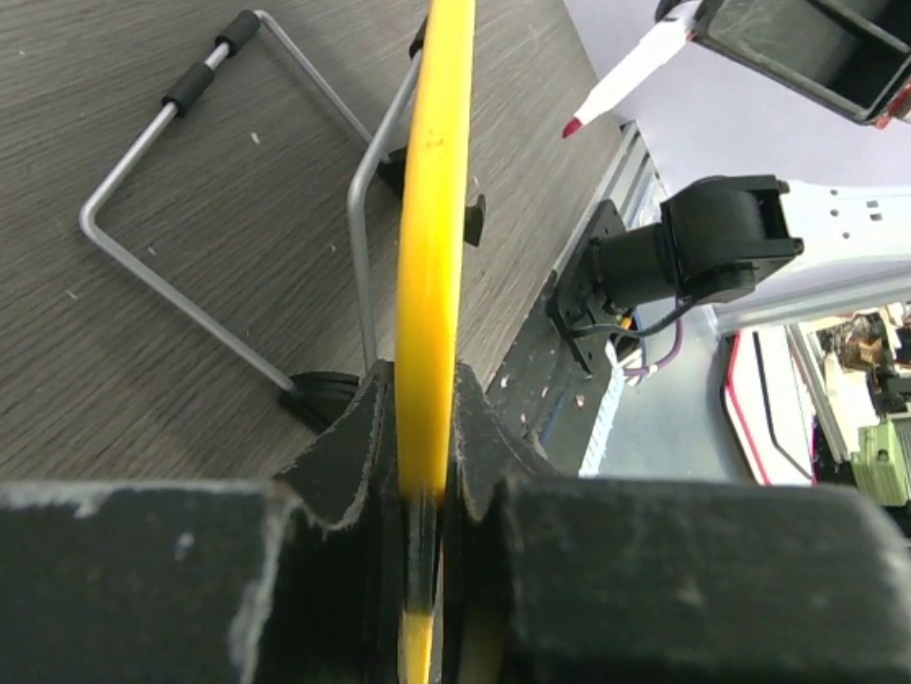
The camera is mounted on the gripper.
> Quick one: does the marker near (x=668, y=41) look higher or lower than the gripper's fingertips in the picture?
Higher
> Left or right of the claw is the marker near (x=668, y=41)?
Right
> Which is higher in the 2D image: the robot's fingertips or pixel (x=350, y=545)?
The robot's fingertips
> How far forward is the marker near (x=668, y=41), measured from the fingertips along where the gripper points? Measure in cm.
Roughly 9.4cm
